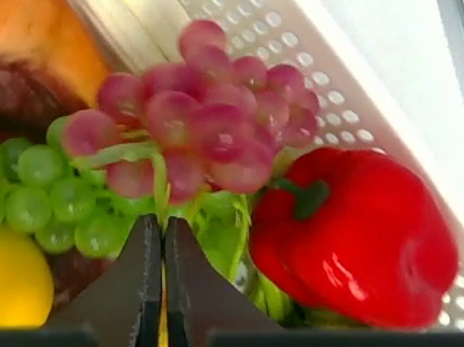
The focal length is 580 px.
Input: Starting from the middle of the photo, should the arm slide right or left to touch the red pepper at (x=354, y=231)?
Output: Right.
Input: Would taping a card over the right half of the image leave the red pepper at (x=354, y=231) mostly uncovered?
Output: No.
